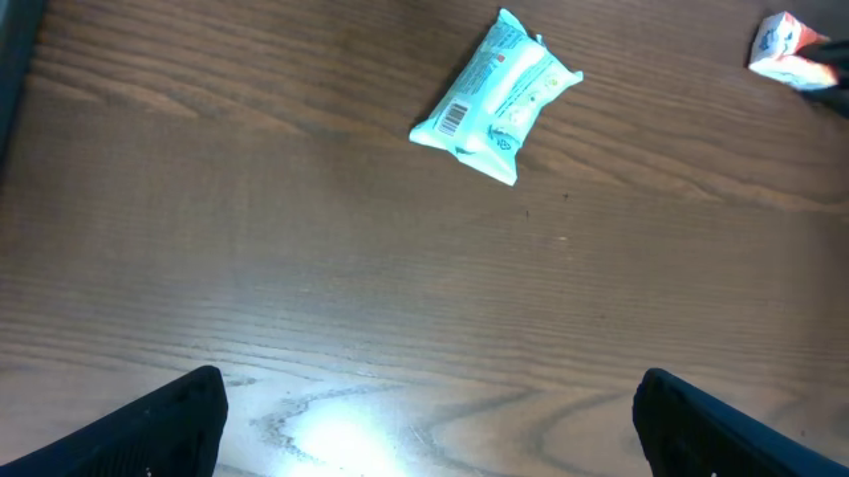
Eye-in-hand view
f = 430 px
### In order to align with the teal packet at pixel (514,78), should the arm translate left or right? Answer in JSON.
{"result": "right"}

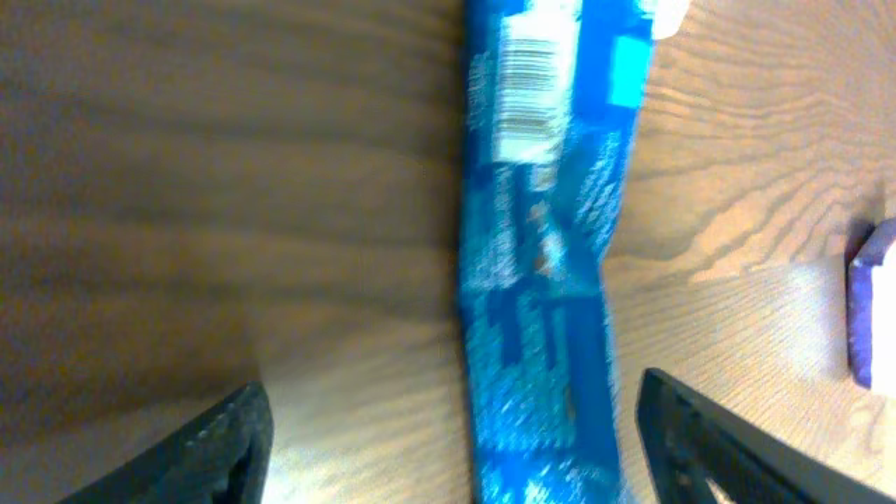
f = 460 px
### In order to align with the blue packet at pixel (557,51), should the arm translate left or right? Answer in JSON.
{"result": "right"}

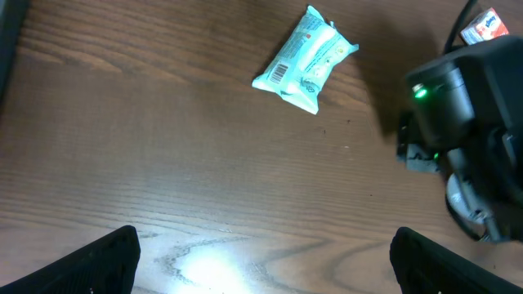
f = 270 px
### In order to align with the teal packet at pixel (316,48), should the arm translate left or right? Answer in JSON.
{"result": "right"}

